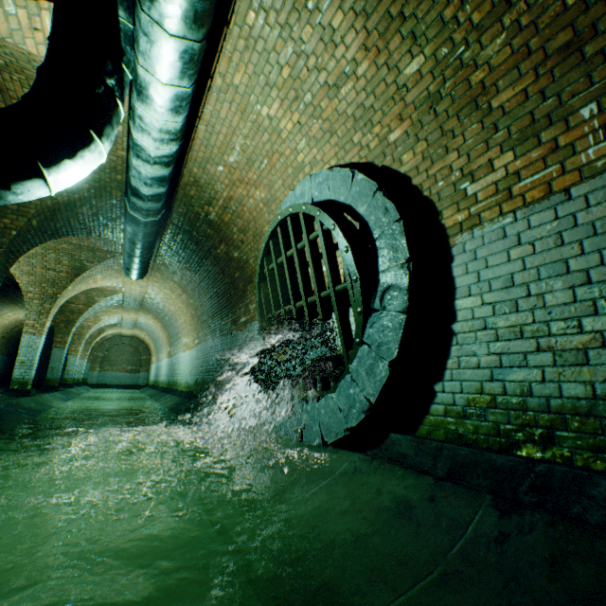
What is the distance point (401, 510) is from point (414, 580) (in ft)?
1.82

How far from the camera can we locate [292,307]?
414cm

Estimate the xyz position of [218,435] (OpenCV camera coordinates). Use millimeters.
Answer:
(-1438, 2241, 5141)

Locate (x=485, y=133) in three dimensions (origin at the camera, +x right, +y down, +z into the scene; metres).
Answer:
(1.45, -1.34, 2.40)

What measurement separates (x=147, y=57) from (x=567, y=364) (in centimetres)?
408

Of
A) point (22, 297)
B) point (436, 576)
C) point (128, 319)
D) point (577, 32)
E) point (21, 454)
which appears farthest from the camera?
point (128, 319)

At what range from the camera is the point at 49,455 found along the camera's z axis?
4.34 m

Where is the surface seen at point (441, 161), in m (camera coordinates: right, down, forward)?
(1.25, -1.27, 2.73)

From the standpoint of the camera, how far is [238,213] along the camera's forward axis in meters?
5.97

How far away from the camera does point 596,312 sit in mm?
1729

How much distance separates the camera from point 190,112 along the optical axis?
3580mm

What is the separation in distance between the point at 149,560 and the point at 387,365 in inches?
84.6

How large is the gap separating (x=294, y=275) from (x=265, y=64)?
2511 millimetres

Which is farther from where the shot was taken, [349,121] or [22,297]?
[22,297]

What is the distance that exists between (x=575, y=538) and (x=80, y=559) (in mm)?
2782

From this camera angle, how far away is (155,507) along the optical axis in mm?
2701

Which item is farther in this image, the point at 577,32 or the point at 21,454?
the point at 21,454

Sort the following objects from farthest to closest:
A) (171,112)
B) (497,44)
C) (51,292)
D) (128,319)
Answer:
(128,319), (51,292), (171,112), (497,44)

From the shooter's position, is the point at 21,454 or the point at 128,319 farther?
the point at 128,319

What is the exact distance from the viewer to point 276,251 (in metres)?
4.50

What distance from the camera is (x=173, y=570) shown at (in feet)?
5.98

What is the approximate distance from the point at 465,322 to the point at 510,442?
2.84 ft

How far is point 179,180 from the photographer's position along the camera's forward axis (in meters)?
5.71
